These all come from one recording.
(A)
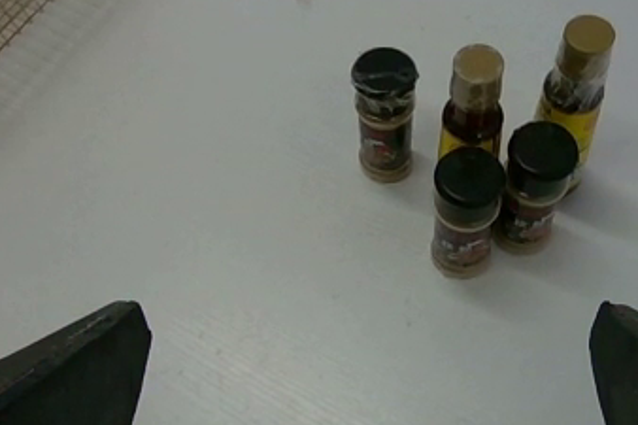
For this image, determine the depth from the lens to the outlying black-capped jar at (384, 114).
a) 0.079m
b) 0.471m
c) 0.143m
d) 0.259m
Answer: b)
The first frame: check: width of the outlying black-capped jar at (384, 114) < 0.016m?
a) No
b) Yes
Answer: a)
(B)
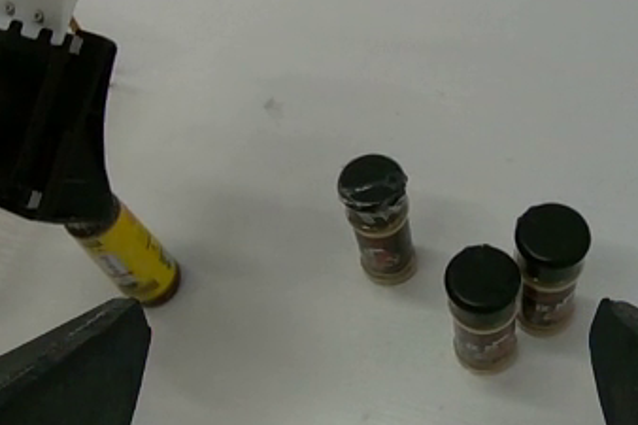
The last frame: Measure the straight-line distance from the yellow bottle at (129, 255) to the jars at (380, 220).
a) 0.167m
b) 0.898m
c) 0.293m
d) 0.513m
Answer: a)
